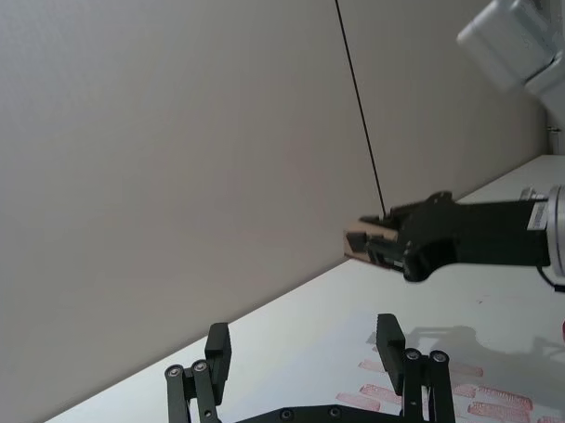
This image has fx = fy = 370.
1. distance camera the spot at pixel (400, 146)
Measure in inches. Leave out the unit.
25.4
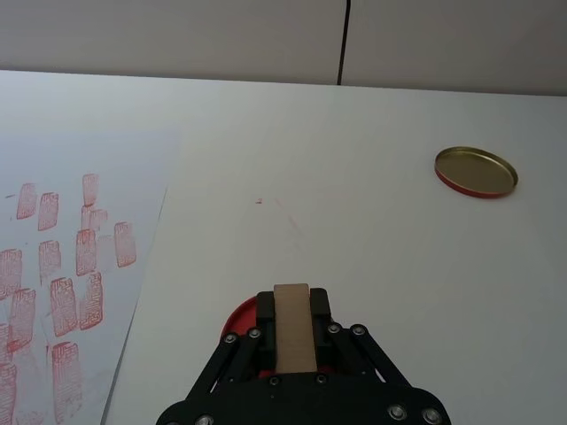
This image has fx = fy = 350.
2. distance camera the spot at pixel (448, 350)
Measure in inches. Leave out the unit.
8.3
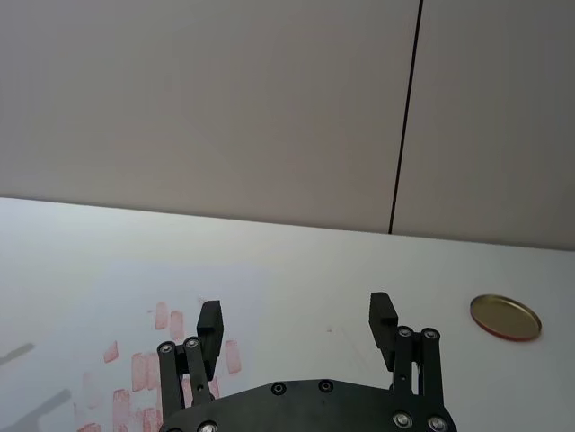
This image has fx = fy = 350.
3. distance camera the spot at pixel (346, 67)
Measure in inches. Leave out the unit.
19.5
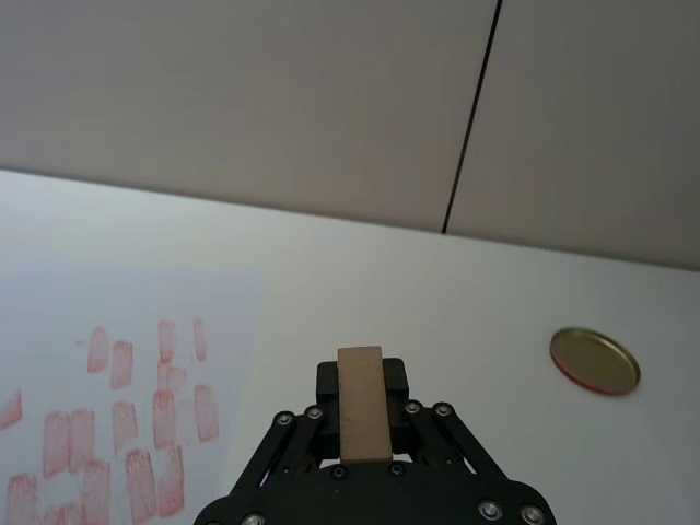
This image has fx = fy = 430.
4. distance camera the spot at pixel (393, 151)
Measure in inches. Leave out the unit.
18.4
